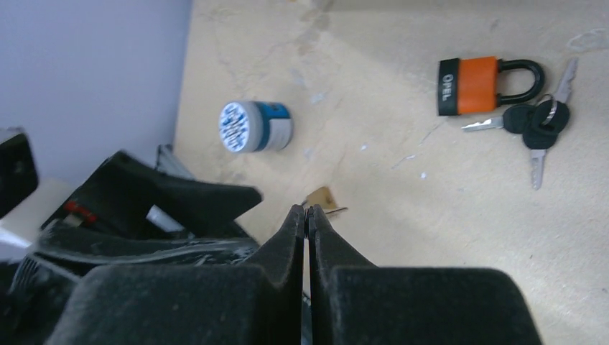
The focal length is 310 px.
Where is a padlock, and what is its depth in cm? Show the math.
Pixel: (468, 95)
Opposite edges: (489, 57), (492, 110)
Size in pixels = √((492 − 489)² + (110 − 57)²) = 53 px
Actual size ≈ 4.0 cm
Distance = focal length × actual size ÷ size in pixels = 310 × 4.0 ÷ 53 = 23.4 cm
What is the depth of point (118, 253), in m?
0.180
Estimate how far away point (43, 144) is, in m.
0.519
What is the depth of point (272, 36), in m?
0.409
